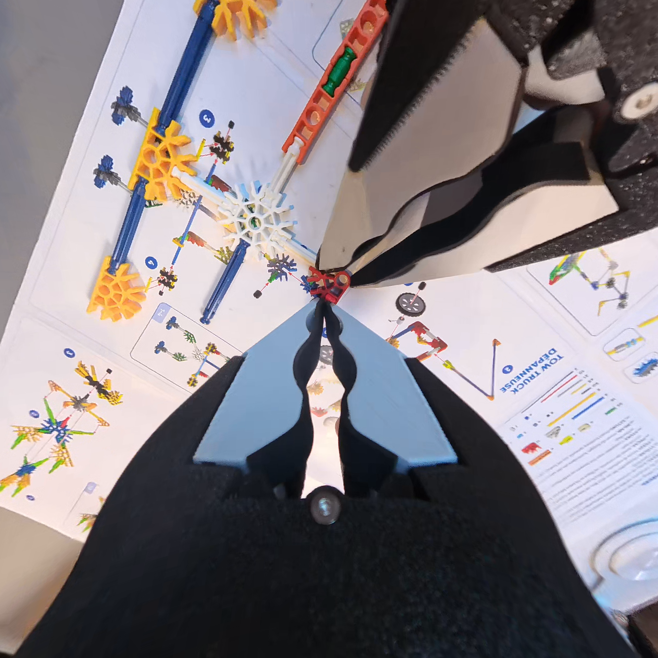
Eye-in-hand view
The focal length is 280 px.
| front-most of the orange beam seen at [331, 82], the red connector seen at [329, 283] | the orange beam |
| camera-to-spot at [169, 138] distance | 12.5 centimetres |
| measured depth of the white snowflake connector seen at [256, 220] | 14.4 centimetres |
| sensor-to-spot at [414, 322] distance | 16.6 centimetres |
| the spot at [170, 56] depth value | 11.8 centimetres |
